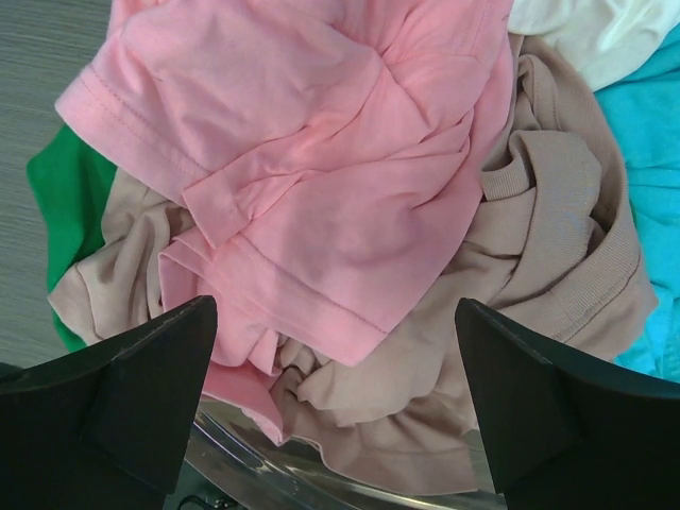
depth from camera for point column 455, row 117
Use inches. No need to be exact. 7 inches
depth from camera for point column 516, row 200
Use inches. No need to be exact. 7 inches
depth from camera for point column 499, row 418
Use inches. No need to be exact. 4 inches
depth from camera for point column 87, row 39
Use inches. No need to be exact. 12 inches
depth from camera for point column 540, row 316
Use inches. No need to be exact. 7 inches
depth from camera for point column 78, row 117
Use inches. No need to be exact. 7 inches
